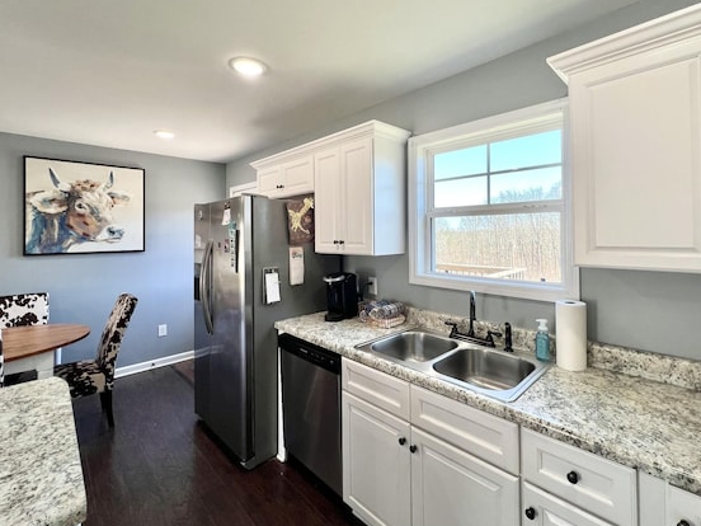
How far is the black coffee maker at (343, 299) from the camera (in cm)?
243.8
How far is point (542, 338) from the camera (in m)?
1.638
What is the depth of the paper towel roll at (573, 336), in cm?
153.1
